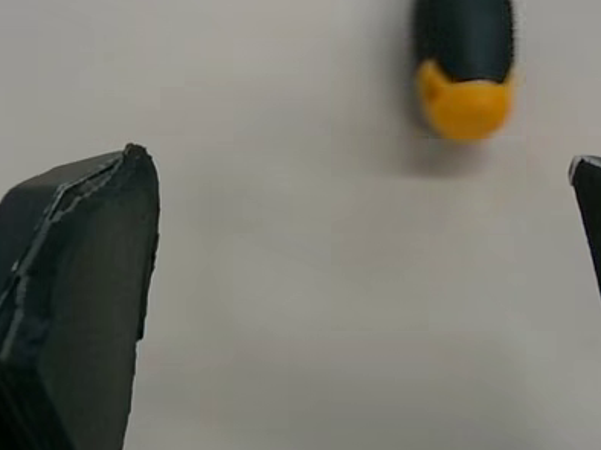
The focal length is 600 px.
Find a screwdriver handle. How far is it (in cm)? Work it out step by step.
Location: (462, 9)
Endpoints: (414, 0), (511, 0)
Span in the image = 511 − 414 = 97 px
Physical span ≈ 2.7 cm
Distance from the camera = focal length × physical span / span in the image = 600 × 2.7 / 97 = 16.7 cm
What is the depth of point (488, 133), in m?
0.148
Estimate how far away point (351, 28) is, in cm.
17.9
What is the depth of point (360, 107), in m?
0.164
